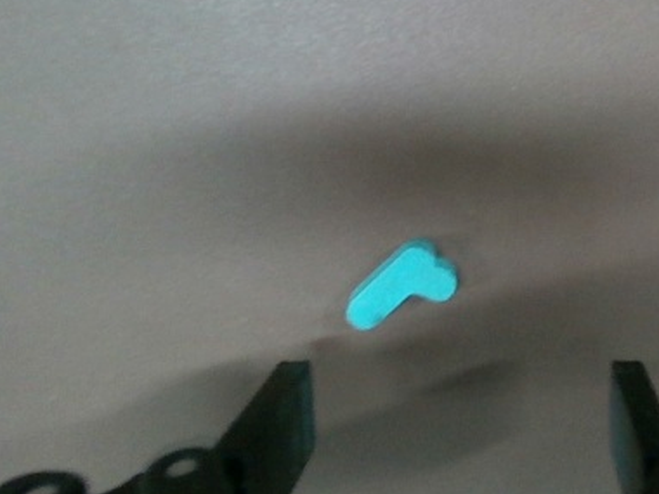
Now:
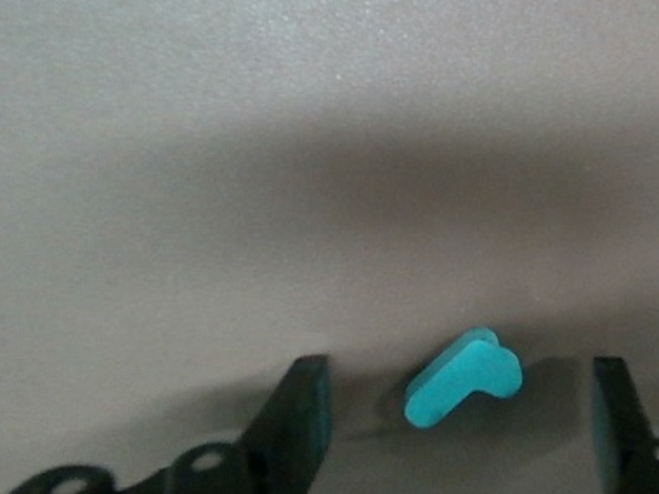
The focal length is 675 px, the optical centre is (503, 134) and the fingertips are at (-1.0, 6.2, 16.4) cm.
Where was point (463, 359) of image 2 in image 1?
[401, 266]
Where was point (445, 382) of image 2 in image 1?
[384, 286]
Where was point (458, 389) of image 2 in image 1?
[397, 293]
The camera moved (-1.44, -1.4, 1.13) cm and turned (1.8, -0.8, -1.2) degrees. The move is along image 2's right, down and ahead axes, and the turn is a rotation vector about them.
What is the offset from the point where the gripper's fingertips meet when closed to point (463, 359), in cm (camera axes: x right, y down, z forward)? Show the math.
Match in image 1: (401, 266)
Lens distortion: small
Corrected for the turn = (401, 266) rotated by (-1.8, 0.8, 1.2) degrees = (407, 286)
Disparity in y = 286 - 359 = -73 px
Pixels from centre = 286 - 134 = 152 px
Depth = (focal length * move down - pixels from centre * move ahead) / disparity = (675 * (-1.4) - 152 * 1.13) / (-73) = (-945 - 171.76) / (-73) = -1116.76 / (-73) = 15.3 cm
Right of the camera = (x - centre x) * depth / focal length = (463 - 503) * 15.3 / 675 = -0.9 cm
Down from the camera = (y - centre y) * depth / focal length = (359 - 134) * 15.3 / 675 = 5.1 cm
From the fingertips = (right, down, depth) - fingertips = (-0.9, 5.1, 15.3) - (-1.0, 6.2, 16.4) = (0.1, -1.1, -1.1) cm
Is that point where the fingertips would close? maybe
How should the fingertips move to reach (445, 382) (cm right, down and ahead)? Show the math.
Match in image 1: (384, 286)
Lens distortion: small
Corrected for the turn = (384, 286) rotated by (-1.8, 0.8, 1.2) degrees = (389, 306)
Disparity in y = 306 - 382 = -76 px
Pixels from centre = 306 - 134 = 172 px
Depth = (focal length * move down - pixels from centre * move ahead) / disparity = (675 * (-1.4) - 172 * 1.13) / (-76) = (-945 - 194.36) / (-76) = -1139.36 / (-76) = 15.0 cm
Right of the camera = (x - centre x) * depth / focal length = (445 - 503) * 15.0 / 675 = -1.3 cm
Down from the camera = (y - centre y) * depth / focal length = (382 - 134) * 15.0 / 675 = 5.5 cm
From the fingertips = (right, down, depth) - fingertips = (-1.3, 5.5, 15.0) - (-1.0, 6.2, 16.4) = (-0.3, -0.7, -1.4) cm
Is that point where the fingertips would close? yes
